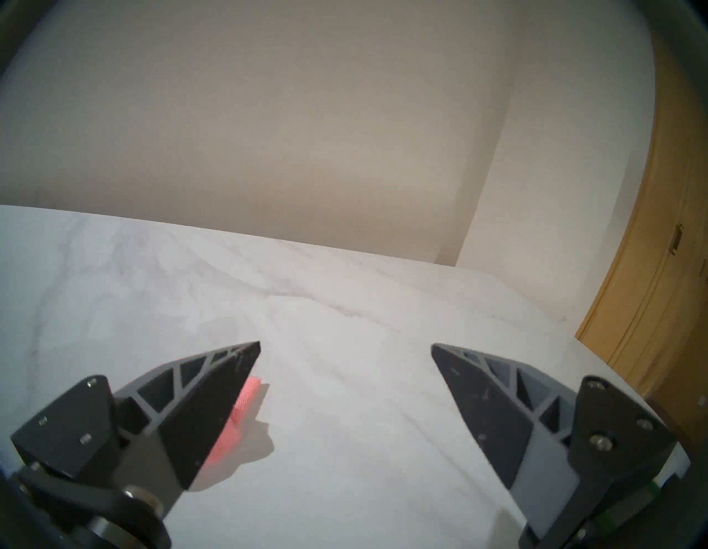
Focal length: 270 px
For this image, determine the depth of pixel column 582, row 110. No need to be exact. Somewhere near 659 mm.
For this image, determine the depth of pixel column 514, row 205. No need to be exact. Somewhere near 926 mm.
For this image, determine the depth of pixel column 329, row 51. No need to be exact. Somewhere near 742 mm.
For this image, determine the depth of pixel column 466, row 341. No need to be exact. Somewhere near 489 mm.
For this image, determine the depth of pixel column 208, row 391. No need to be exact. Somewhere near 74 mm.
For this image, determine the depth of pixel column 350, row 169. No need to be exact. Somewhere near 915 mm.
Pixel column 236, row 173: more than 2000 mm from the lens or not? no
Pixel column 350, row 169 and pixel column 514, row 205: distance? No need to be exact. My estimate is 607 mm.
